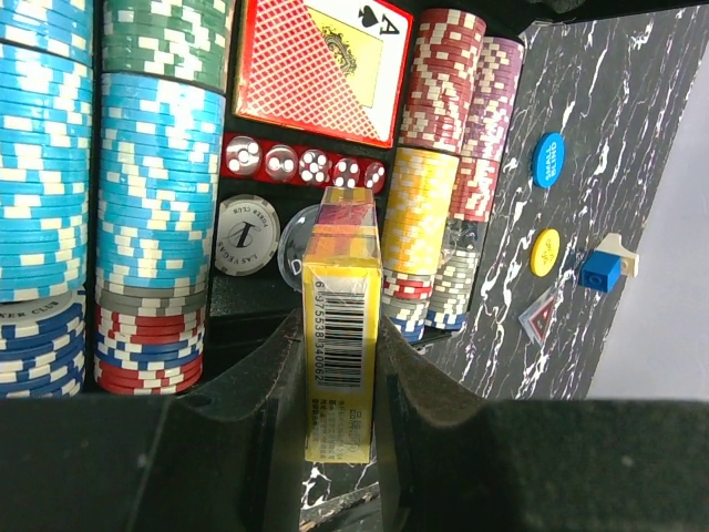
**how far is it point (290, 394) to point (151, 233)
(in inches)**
Around 3.6 in

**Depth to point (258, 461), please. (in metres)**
Around 0.052 m

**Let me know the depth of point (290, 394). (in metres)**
Around 0.078 m

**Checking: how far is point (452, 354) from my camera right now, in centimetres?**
Around 38.8 cm

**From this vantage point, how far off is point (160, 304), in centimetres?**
Around 15.0 cm

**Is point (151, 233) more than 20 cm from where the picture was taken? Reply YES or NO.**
NO

